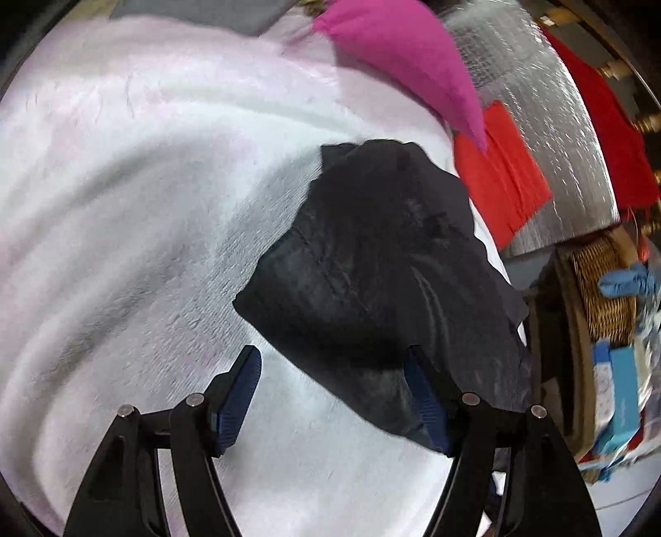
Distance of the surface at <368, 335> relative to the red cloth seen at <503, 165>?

79.2 centimeters or so.

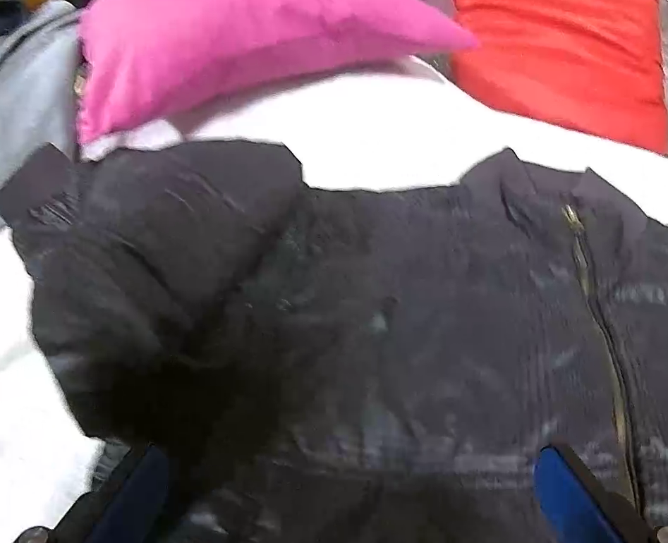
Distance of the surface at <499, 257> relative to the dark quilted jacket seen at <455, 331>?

7.3 centimeters or so.

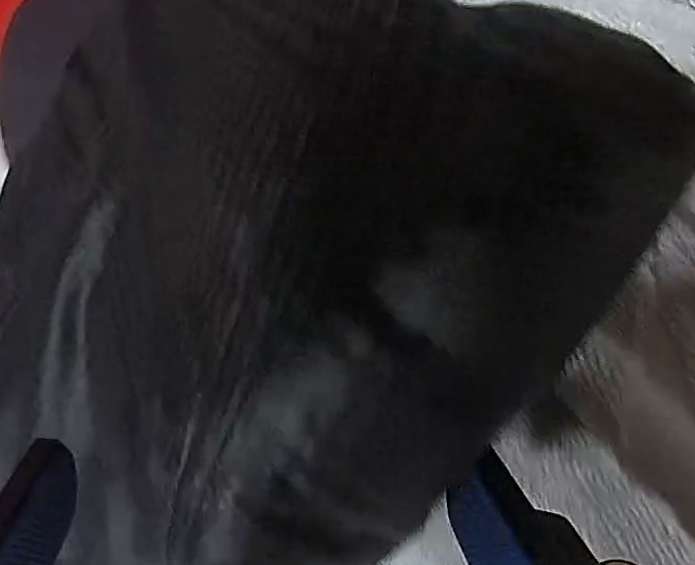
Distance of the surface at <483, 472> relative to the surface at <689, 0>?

10.1 centimeters or so.

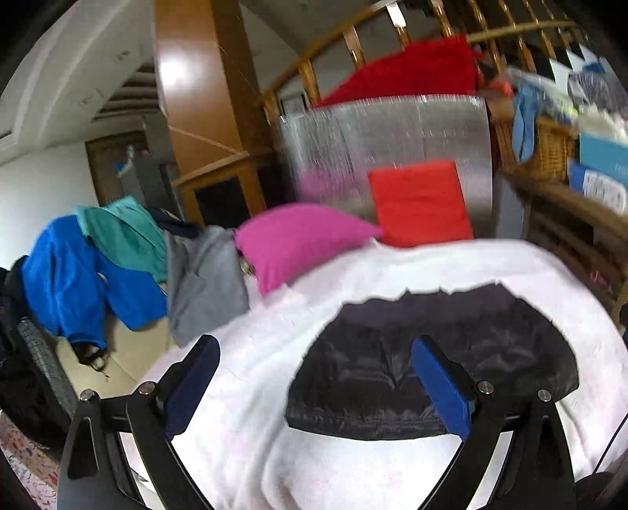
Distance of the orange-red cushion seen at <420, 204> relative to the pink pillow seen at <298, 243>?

55.6 centimeters or so.

